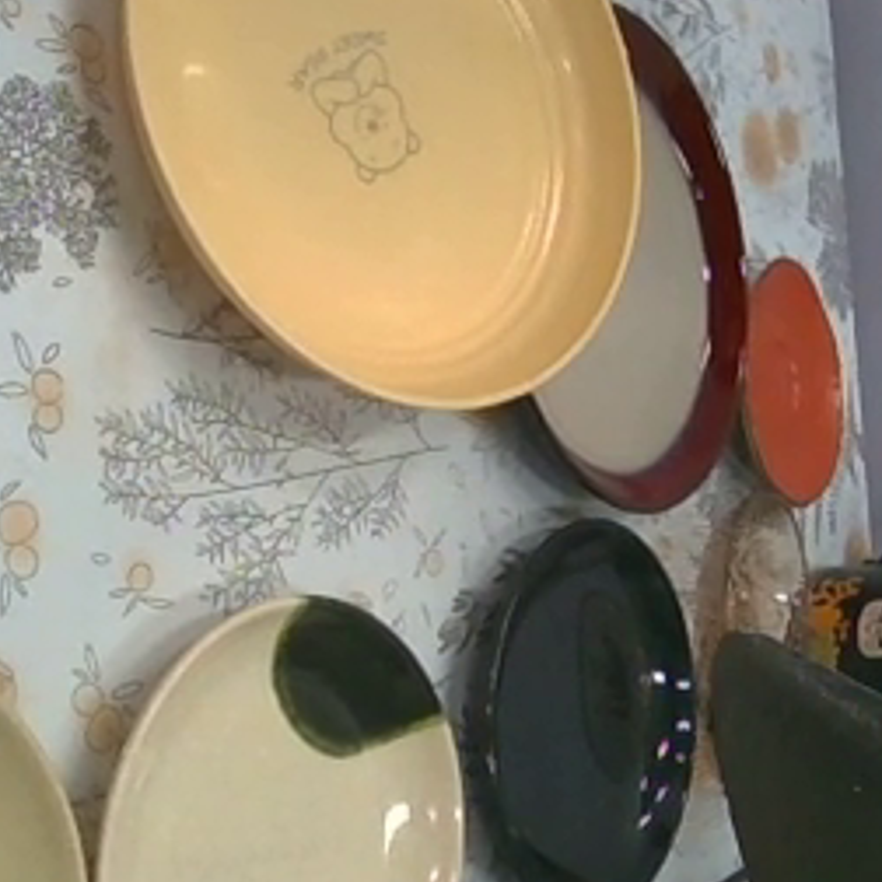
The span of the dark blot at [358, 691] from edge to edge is 0.042 m.
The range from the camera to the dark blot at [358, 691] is 0.426 m.
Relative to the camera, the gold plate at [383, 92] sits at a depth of 0.438 m.
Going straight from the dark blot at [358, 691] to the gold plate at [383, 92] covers 0.190 m.
